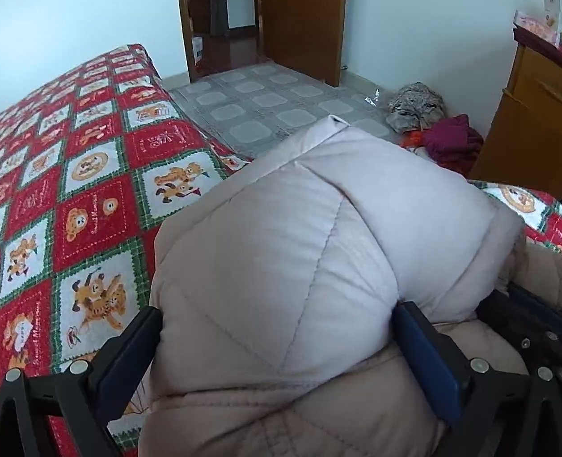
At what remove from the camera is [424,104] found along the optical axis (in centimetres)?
125.2

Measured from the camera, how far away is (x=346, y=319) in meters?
0.094

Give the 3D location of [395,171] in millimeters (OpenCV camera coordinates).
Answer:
(53, -26, 117)

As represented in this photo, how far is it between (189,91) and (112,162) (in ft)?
5.516

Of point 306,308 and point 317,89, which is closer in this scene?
point 306,308

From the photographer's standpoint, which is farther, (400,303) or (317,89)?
(317,89)

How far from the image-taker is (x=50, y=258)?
17.4 cm

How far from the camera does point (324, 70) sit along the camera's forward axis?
1.720 metres

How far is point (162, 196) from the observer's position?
217 mm

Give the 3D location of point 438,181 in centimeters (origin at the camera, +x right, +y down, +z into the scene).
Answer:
(7.8, -2.3, 11.9)

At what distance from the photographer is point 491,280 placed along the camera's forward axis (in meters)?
0.107

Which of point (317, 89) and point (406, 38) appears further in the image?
point (317, 89)

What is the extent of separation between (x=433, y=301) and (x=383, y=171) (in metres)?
0.064

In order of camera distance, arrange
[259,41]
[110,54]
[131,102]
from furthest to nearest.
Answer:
[259,41] > [110,54] > [131,102]

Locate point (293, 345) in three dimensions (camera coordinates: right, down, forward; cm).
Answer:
(0.4, 4.0, 8.9)

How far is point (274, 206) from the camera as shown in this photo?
0.108m

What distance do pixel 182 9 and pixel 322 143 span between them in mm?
1729

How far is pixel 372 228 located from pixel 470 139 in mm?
1269

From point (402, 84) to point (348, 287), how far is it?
1.740m

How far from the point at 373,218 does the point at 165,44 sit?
174.8cm

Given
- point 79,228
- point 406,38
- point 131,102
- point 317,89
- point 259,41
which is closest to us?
point 79,228

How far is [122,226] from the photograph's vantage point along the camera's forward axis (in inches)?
7.72

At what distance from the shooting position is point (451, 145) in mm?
1016
